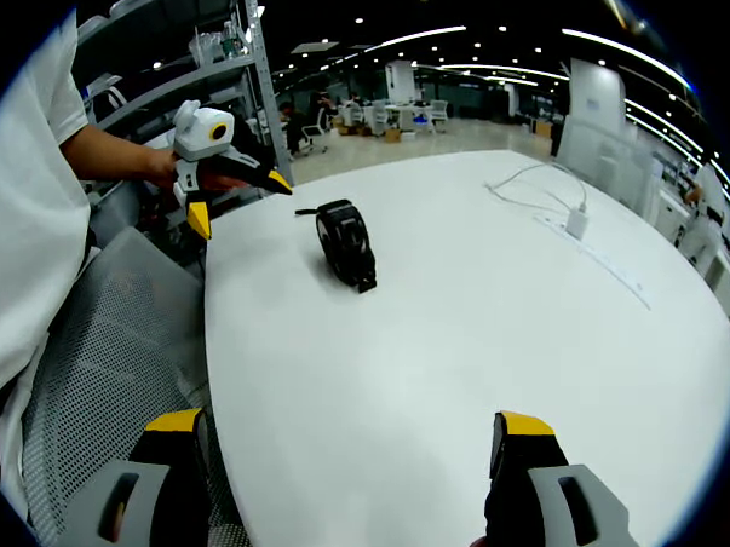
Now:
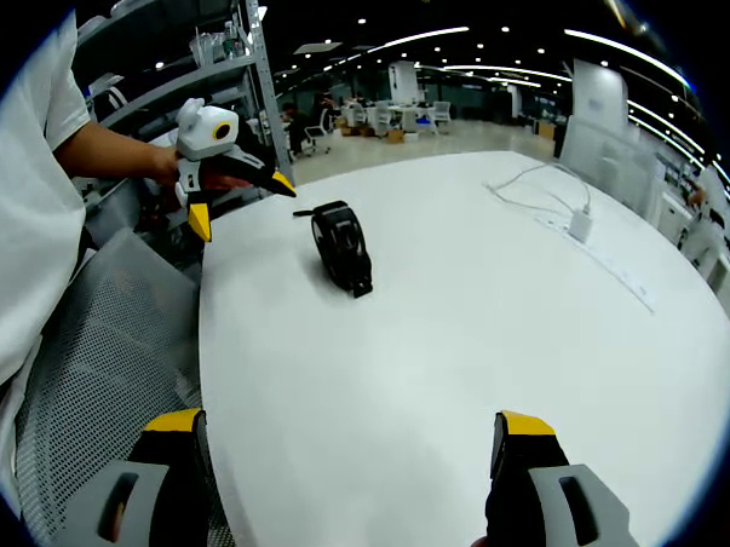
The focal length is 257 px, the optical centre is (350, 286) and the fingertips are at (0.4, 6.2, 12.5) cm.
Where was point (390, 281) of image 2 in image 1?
[391, 279]
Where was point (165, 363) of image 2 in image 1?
[170, 361]
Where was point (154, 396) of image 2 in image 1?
[160, 394]
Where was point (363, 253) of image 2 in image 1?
[367, 250]
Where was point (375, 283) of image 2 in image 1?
[379, 279]
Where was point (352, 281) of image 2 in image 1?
[357, 277]
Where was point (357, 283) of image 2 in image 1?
[361, 279]
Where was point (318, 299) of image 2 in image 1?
[323, 295]
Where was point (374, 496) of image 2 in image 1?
[372, 497]
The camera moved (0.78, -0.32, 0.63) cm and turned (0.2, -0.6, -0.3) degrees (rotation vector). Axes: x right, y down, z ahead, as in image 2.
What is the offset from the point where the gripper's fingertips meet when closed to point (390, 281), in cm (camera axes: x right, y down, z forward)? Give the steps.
Match in image 1: (391, 279)
Lens distortion: small
Without the rotation = (391, 279) rotated by (-0.2, 0.6, 0.3) degrees = (394, 280)
Parallax in x = 394 - 390 = 4 px, too small to triangulate
Estimated depth ≈ 29.8 cm
Right of the camera = (x - centre x) · depth / focal length = (390 - 350) · 29.8 / 257 = 4.6 cm
Down from the camera = (y - centre y) · depth / focal length = (281 - 286) · 29.8 / 257 = -0.6 cm
Offset = (right, down, depth) - fingertips = (4.6, -0.6, 29.8) - (0.4, 6.2, 12.5) = (4.2, -6.8, 17.3) cm
Is that point where the fingertips would close? no
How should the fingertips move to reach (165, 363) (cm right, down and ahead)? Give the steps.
Match in image 1: (170, 361)
Lens distortion: too large to triangulate
Estimated depth ≈ 22.7 cm
Right of the camera ≈ -21.1 cm
Down from the camera ≈ 8.7 cm
Offset = (right, down, depth) - fingertips = (-21.1, 8.7, 22.7) - (0.4, 6.2, 12.5) = (-21.5, 2.5, 10.2) cm
Is that point where the fingertips would close? no
